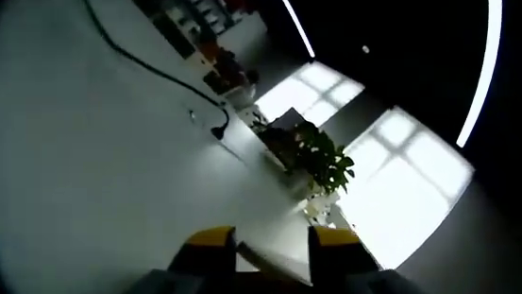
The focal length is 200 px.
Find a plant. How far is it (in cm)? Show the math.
Position in the image: (326, 162)
Endpoints: (308, 173), (334, 145)
Apparent span = √((334 - 308)² + (173 - 145)²) = 38 px
Physical span ≈ 20.6 cm
Distance = focal length · physical span / apparent span = 200 · 20.6 / 38 = 108.4 cm
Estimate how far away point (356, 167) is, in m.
2.543
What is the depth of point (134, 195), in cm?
13.2
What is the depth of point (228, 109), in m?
1.055
